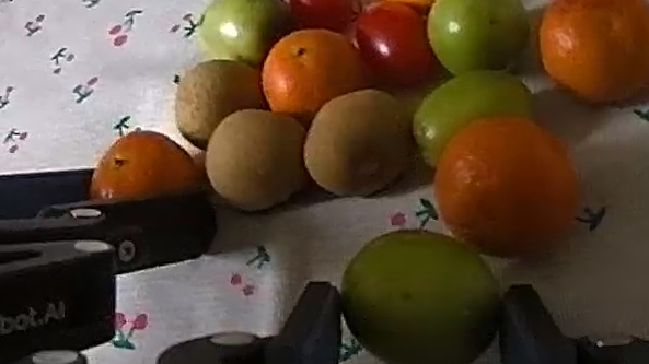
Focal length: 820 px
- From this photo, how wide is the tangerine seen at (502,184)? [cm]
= 3.2
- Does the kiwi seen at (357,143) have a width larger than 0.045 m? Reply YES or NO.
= NO.
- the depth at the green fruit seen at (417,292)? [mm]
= 139
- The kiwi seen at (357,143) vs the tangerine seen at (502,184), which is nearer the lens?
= tangerine
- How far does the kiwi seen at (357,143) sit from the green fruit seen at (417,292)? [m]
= 0.071
